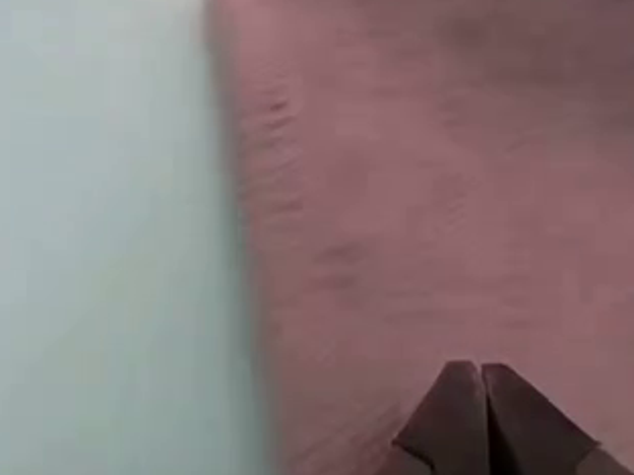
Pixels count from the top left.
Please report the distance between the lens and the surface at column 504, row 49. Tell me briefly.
Close to 7.5 inches.
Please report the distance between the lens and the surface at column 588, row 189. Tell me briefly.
Close to 6.5 inches.
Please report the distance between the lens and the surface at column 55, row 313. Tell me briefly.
Close to 5.8 inches.
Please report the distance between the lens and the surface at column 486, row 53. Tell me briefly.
Close to 7.5 inches.
